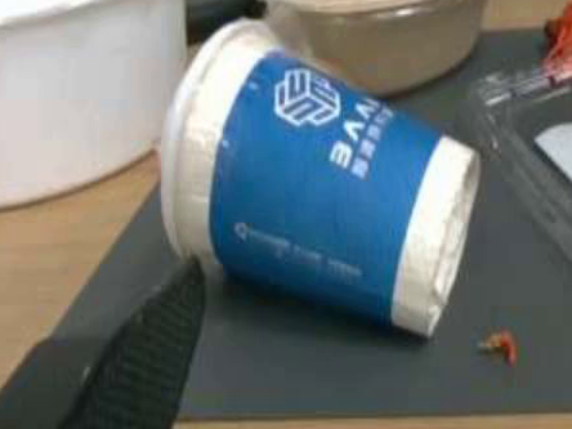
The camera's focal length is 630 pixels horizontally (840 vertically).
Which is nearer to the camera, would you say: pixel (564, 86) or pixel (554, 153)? Pixel (554, 153).
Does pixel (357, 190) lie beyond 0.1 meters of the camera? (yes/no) Yes.
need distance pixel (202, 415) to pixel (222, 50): Approx. 0.113 meters.
